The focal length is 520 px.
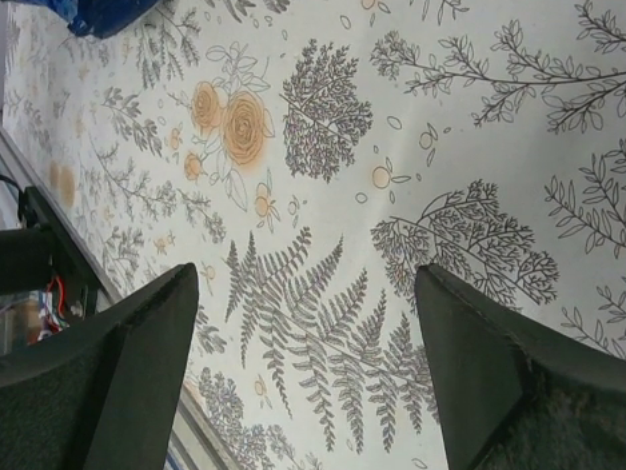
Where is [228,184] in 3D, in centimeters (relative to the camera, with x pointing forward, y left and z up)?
(29.3, 4.7, 2.8)

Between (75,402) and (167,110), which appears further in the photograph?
(167,110)

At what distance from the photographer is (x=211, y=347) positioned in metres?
0.322

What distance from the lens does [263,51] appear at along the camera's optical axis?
259 mm

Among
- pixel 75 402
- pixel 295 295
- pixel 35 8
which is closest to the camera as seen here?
pixel 75 402

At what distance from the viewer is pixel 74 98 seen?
18.12 inches

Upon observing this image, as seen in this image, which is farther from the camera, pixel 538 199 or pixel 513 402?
pixel 538 199

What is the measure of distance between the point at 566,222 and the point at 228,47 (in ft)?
0.652

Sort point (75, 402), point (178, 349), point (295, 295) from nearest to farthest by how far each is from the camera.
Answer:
point (75, 402) < point (178, 349) < point (295, 295)

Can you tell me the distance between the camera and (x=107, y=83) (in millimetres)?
403

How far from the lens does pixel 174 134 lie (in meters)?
0.333

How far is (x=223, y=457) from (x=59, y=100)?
14.39 inches

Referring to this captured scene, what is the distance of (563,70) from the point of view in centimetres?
15.6

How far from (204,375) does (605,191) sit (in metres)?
0.257

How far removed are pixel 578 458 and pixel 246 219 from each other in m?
0.234

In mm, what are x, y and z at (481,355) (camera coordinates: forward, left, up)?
(96, -31, -22)

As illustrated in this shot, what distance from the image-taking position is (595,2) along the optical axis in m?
0.147

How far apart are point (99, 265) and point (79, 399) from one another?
0.400 meters

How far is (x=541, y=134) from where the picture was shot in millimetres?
163

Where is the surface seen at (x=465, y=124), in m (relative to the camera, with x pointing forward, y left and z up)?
(0.182, -0.053, 0.039)

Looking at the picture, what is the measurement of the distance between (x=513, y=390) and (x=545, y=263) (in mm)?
96

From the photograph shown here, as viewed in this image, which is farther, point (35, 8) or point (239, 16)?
point (35, 8)

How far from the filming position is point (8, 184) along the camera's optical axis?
65.0 centimetres
